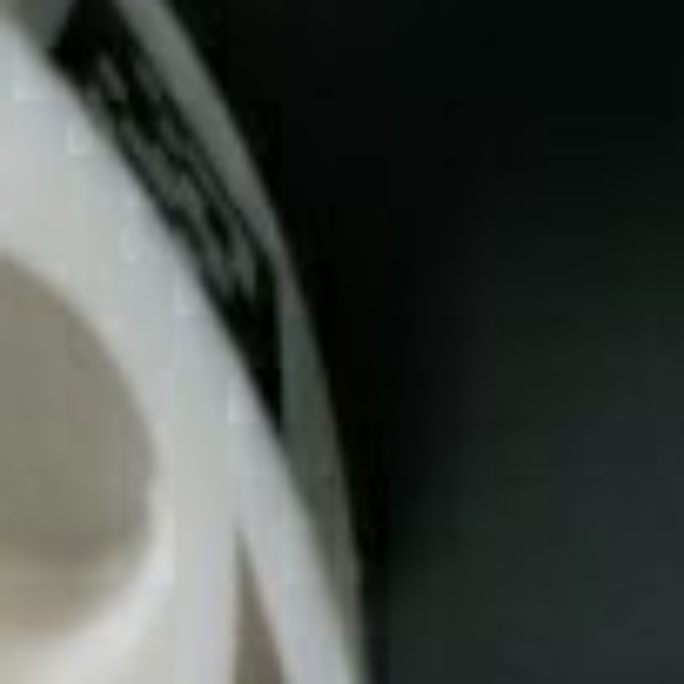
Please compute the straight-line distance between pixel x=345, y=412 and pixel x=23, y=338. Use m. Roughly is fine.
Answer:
The Euclidean distance from pixel x=345, y=412 to pixel x=23, y=338 measures 0.03 m.
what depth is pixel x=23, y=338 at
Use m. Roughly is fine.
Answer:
The camera is separated from pixel x=23, y=338 by 0.10 m.
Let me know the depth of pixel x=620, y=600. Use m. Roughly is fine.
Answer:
From the viewpoint of this photo, pixel x=620, y=600 is 0.10 m away.
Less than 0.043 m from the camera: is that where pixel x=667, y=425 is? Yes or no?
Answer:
No.
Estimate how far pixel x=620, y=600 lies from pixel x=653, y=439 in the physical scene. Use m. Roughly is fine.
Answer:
The distance from pixel x=653, y=439 to pixel x=620, y=600 is 0.01 m.
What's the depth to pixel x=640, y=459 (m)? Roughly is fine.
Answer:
In this image, the depth of pixel x=640, y=459 is roughly 0.10 m.
